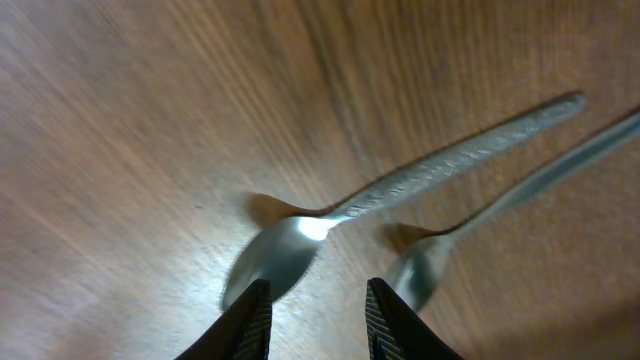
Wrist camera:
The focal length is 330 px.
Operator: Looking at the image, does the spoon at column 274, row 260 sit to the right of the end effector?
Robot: Nope
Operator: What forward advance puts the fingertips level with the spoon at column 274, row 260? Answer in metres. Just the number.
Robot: 0.025
